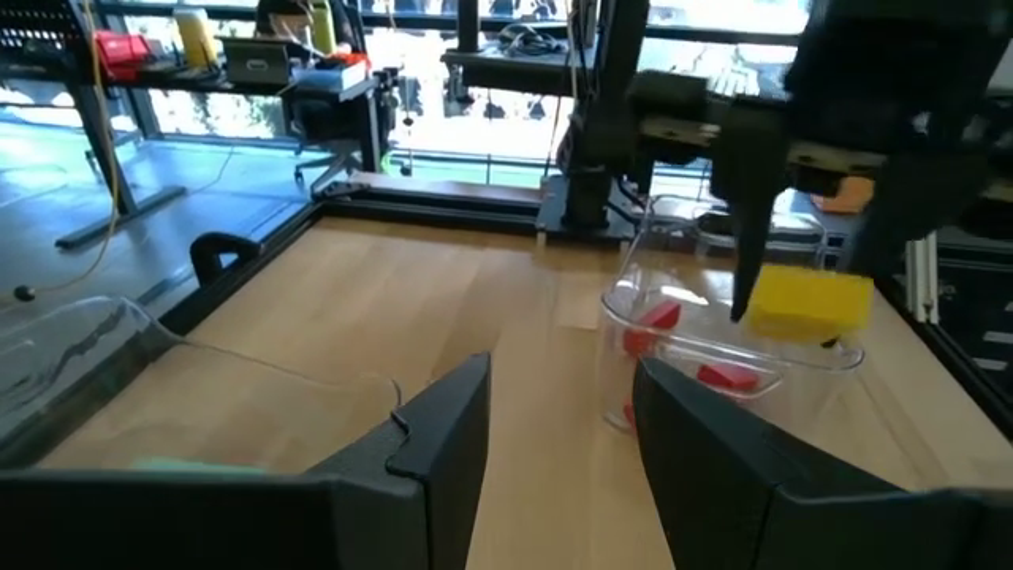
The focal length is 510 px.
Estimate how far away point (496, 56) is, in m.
1.085
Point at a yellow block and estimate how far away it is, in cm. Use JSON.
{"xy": [811, 303], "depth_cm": 19.9}
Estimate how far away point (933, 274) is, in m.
0.585
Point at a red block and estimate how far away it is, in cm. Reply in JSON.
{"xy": [725, 377], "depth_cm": 43.2}
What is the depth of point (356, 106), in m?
2.173
